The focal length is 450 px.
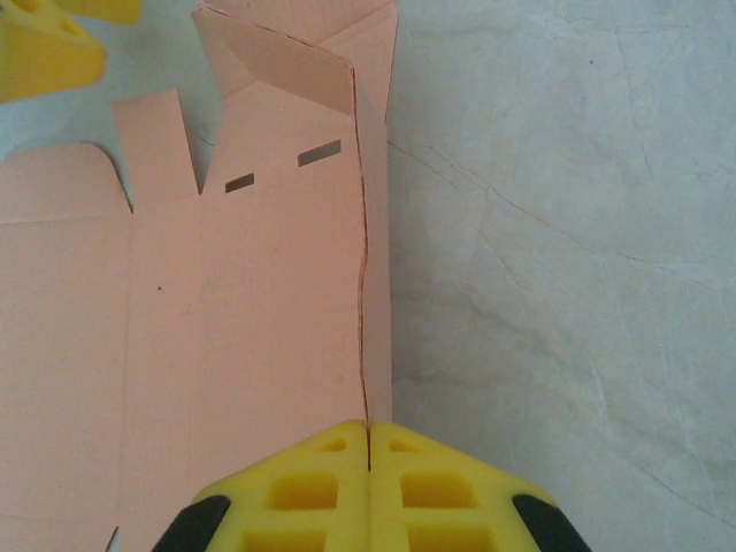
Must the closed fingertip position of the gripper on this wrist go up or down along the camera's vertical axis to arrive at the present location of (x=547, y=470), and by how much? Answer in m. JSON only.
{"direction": "down", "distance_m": 0.034}

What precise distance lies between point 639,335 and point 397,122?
0.122 m

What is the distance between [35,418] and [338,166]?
182 mm

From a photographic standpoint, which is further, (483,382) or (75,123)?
(75,123)

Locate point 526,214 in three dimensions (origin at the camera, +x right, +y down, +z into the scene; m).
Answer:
(0.062, -0.024, 0.171)

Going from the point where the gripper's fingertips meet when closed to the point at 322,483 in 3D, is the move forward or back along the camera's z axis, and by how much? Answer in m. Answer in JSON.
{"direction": "back", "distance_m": 0.021}

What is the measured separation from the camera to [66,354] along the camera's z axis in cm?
20.4

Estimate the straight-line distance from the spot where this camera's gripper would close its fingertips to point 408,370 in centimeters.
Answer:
8.4

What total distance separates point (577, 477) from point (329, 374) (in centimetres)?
9.6

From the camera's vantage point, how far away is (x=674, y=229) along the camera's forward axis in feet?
0.522

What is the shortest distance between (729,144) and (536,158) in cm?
6.5

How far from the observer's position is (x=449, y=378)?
0.171 m

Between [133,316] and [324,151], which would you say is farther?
[133,316]

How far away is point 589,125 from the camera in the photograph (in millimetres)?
170

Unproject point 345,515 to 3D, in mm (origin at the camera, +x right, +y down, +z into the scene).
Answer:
(-2, 32, 60)

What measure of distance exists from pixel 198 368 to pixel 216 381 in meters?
0.012

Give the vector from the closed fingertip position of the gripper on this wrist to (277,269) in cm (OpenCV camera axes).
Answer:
(-3.1, -3.8, 6.7)

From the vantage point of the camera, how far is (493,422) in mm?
166

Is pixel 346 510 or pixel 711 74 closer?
pixel 346 510

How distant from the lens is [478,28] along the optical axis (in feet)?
0.602

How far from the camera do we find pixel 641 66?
16.8cm

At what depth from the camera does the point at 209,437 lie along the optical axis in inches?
6.74

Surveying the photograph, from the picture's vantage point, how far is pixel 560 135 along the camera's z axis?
0.172m

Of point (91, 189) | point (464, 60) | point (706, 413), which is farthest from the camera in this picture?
point (91, 189)

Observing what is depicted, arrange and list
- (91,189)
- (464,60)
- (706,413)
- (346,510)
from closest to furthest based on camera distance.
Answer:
(346,510) → (706,413) → (464,60) → (91,189)

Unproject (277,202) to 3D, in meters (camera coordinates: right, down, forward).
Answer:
(-0.031, -0.027, 0.163)

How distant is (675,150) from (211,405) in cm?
19.6
